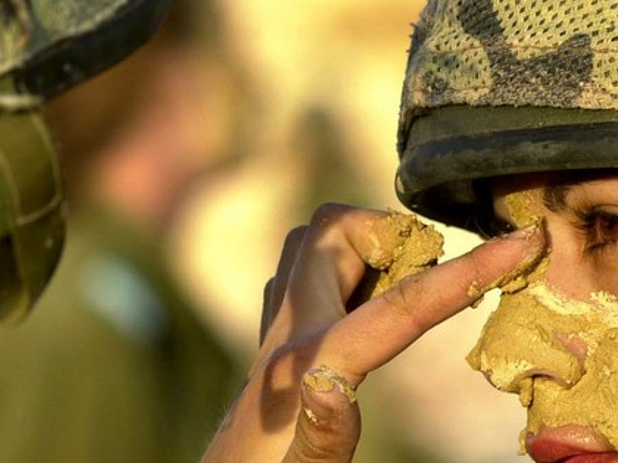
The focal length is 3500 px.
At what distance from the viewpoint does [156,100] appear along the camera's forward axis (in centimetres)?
1408

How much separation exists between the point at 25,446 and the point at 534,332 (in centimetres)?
714

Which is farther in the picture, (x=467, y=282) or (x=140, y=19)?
(x=467, y=282)

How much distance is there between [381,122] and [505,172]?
11851 millimetres

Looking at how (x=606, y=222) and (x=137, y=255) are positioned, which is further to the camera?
(x=137, y=255)

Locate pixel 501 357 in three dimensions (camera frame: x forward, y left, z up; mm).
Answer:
(6746, -370, -244)

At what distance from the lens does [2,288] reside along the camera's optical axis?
5027 millimetres

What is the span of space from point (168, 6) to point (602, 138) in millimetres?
1171

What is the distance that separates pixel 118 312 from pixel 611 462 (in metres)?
7.20

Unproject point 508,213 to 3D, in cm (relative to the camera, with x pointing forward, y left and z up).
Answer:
(709, -40, 4)

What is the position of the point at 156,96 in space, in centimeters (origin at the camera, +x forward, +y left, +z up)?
(1407, 61, 54)

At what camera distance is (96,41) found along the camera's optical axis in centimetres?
492

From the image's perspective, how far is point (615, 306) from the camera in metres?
6.61

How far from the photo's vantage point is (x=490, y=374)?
679 centimetres

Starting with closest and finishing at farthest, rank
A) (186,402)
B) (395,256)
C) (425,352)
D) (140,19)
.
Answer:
(140,19), (395,256), (186,402), (425,352)

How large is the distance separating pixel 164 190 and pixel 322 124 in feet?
11.7

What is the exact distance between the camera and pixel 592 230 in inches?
268

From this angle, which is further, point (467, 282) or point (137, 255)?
point (137, 255)

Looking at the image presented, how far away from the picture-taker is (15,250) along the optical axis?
16.2ft

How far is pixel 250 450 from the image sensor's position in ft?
22.5

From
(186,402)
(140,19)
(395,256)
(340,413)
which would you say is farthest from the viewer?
(186,402)

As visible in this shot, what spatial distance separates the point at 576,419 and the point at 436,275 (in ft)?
1.72

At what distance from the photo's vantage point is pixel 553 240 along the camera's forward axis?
684cm
